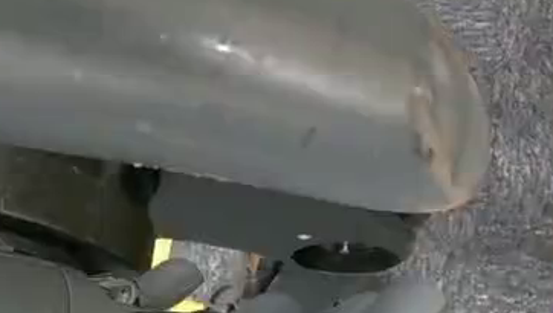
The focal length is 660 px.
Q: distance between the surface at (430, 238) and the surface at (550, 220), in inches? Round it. The segment joining the surface at (430, 238) and the surface at (550, 220) has a length of 5 inches.
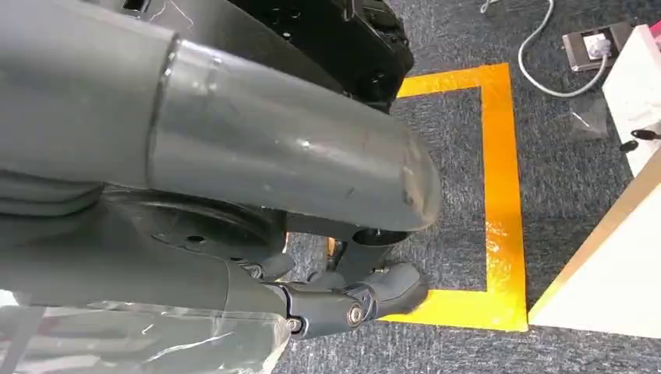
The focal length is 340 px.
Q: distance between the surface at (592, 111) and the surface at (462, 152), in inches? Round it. The segment joining the surface at (592, 111) and the surface at (462, 152) has a length of 11 inches.
